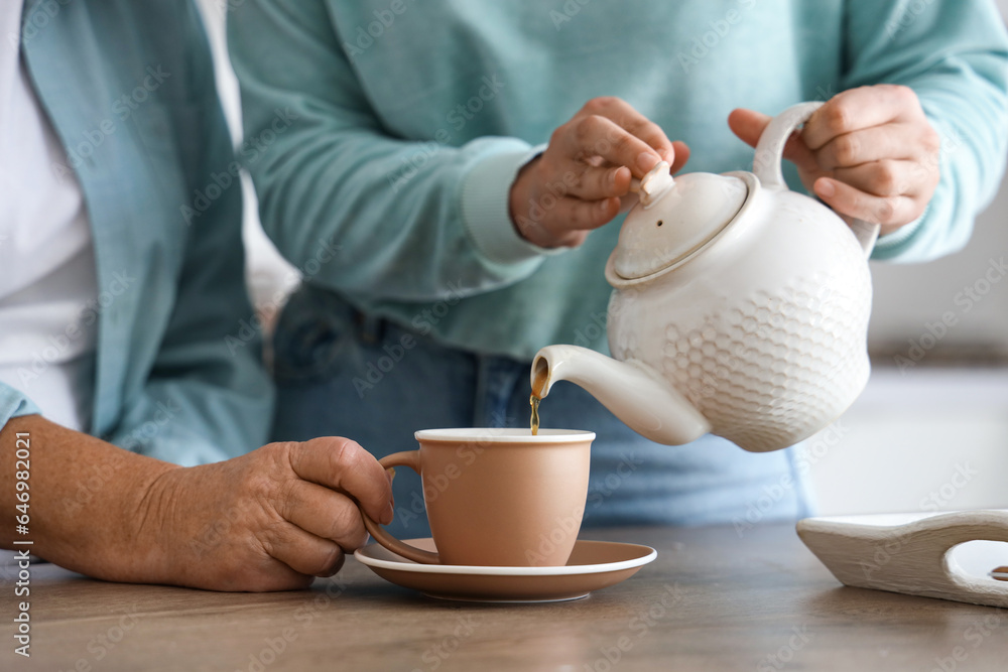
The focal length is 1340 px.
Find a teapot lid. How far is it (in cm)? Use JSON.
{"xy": [674, 219], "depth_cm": 66.2}
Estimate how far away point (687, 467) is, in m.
0.993
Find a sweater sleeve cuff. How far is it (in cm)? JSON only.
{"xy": [496, 209], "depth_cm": 83.8}
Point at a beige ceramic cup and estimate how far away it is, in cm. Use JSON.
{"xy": [497, 496], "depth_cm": 66.7}
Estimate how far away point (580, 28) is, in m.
0.938
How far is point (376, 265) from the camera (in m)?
0.928
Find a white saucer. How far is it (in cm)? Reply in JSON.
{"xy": [511, 579], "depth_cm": 64.7}
